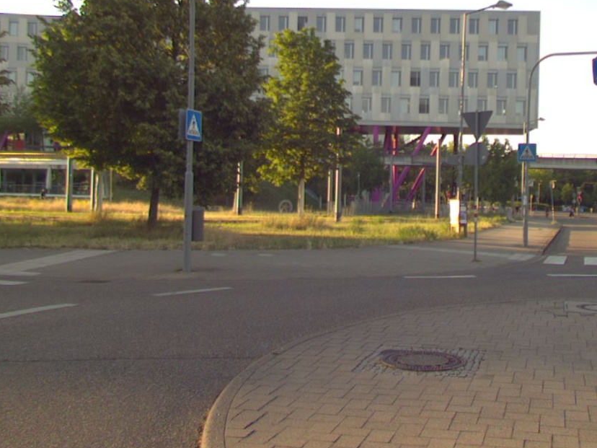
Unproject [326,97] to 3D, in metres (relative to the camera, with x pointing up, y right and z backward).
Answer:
(5.15, 1.20, -29.85)

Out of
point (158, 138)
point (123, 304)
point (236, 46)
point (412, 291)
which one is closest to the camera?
point (123, 304)

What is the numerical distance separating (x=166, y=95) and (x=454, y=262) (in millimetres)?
8934

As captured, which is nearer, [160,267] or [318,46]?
[160,267]

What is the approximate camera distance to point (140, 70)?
20.1 meters

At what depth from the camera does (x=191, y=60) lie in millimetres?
21456

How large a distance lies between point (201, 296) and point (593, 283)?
22.8 feet

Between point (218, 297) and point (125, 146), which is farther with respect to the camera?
point (125, 146)

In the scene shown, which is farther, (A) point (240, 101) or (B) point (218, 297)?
(A) point (240, 101)

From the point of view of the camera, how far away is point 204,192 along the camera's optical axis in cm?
2094

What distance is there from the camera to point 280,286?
12.9 metres

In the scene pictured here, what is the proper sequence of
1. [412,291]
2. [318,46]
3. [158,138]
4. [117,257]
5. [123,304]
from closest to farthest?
[123,304] < [412,291] < [117,257] < [158,138] < [318,46]

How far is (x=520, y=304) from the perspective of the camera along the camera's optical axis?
9.76 meters

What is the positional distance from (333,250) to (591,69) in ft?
32.4

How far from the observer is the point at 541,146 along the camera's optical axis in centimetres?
2264

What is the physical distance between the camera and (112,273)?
49.4ft

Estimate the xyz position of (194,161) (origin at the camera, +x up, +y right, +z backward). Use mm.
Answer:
(1694, -2823, -20010)

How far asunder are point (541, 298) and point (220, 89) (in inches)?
484

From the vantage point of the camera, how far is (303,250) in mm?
19552

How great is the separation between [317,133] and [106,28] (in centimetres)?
1134

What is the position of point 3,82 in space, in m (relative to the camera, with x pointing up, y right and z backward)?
(4.39, -9.32, -23.48)

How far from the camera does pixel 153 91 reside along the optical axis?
23.3m

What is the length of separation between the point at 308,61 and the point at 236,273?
1714 centimetres
